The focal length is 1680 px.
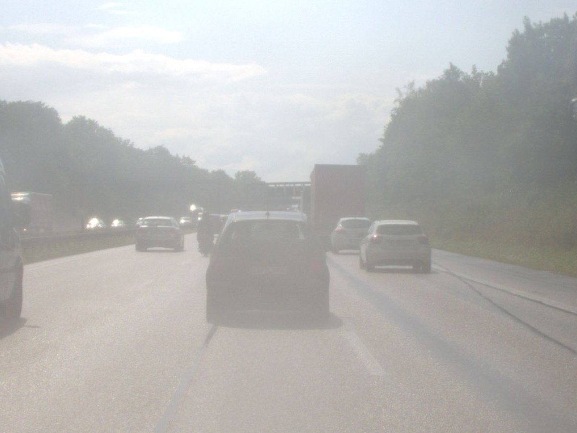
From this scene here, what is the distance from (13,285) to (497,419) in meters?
11.2

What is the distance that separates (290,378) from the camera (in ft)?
50.7

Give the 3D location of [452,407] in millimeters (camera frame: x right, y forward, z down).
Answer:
(1294, 13242, 1489)

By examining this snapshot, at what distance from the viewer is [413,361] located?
17.2 m

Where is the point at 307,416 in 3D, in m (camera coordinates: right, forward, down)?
(0.14, 12.61, 1.49)

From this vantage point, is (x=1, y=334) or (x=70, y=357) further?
(x=1, y=334)

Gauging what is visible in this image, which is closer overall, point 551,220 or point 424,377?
point 424,377

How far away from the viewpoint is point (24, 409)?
1271 cm

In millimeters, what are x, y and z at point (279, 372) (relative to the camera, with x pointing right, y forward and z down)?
(-88, 16039, 1477)

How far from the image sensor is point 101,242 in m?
69.4

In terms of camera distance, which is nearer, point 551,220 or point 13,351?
point 13,351

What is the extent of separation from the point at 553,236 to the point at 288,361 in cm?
5429

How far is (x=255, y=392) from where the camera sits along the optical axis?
551 inches

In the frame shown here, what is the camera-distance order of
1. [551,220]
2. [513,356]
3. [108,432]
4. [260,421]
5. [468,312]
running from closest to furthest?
1. [108,432]
2. [260,421]
3. [513,356]
4. [468,312]
5. [551,220]

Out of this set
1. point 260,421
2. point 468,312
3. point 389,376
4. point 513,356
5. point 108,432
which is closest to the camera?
point 108,432

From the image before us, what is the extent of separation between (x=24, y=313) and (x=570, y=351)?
839cm

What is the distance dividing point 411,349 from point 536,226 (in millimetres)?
61926

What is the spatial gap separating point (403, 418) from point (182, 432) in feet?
5.91

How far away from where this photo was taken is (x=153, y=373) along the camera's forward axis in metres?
15.7

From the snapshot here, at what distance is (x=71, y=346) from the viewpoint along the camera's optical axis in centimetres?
1884

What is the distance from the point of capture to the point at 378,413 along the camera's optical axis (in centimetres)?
1282

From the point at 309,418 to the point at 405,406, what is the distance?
1.09 metres

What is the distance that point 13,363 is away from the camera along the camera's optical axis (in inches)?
657
